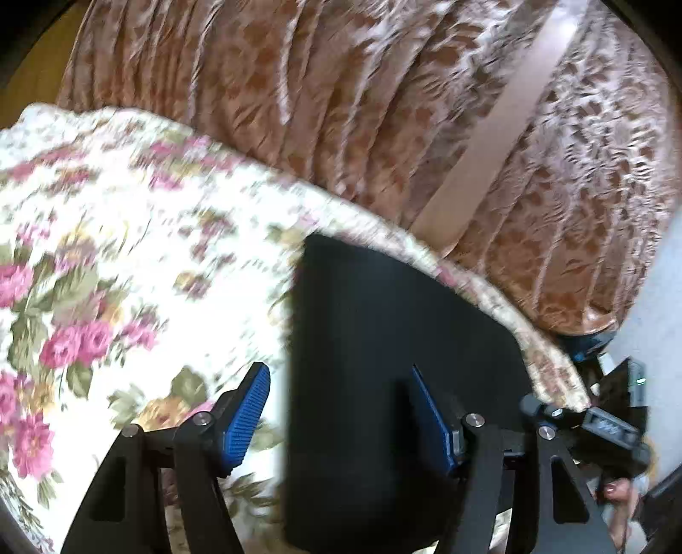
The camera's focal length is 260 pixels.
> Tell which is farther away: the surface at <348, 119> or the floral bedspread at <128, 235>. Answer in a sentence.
Given the surface at <348, 119> and the floral bedspread at <128, 235>, the farther one from the lens is the surface at <348, 119>.
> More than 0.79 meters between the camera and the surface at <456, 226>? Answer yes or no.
No.
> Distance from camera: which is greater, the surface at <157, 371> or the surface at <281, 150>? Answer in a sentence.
Seen from the camera, of the surface at <157, 371> and the surface at <281, 150> the further one is the surface at <281, 150>.
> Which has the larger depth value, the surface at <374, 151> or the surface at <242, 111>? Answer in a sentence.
Depth comparison of the surface at <374, 151> and the surface at <242, 111>: the farther is the surface at <374, 151>.
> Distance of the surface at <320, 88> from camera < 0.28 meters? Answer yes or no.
No.
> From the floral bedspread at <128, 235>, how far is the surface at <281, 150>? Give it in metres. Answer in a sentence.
Taking depth into account, the floral bedspread at <128, 235> and the surface at <281, 150> are 0.381 meters apart.
